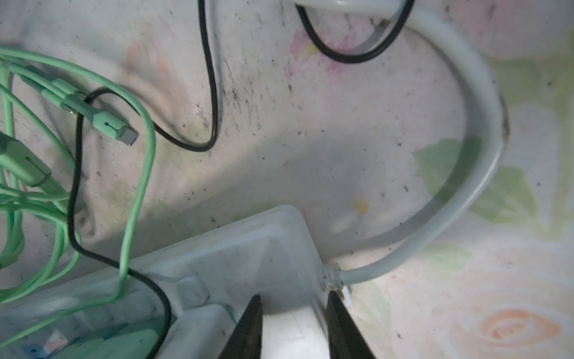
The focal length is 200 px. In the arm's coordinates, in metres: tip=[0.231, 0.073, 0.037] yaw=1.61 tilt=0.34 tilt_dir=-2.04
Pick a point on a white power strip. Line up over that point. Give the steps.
White power strip: pixel (258, 256)
Spot straight below the gripper: (289, 303)
Gap right in the image: about -0.013 m
Gap up in the image: about 0.023 m
Image right, in the arm's axes = (cos(yaw), sin(yaw)) = (cos(1.61), sin(1.61)) = (-0.039, 0.999)
Image up, in the arm's axes = (-sin(yaw), cos(yaw)) = (-0.999, -0.039)
Move = gap right * image right + gap up * image up = -0.013 * (-0.039, 0.999) + 0.023 * (-0.999, -0.039) = (-0.022, -0.014) m
Goal = tip + move = (0.231, 0.073) + (-0.022, -0.014) = (0.209, 0.059) m
Length of the move = sqrt((-0.022)^2 + (-0.014)^2) = 0.026 m
Lined up already (within 0.02 m)? 0.026 >= 0.02, so no
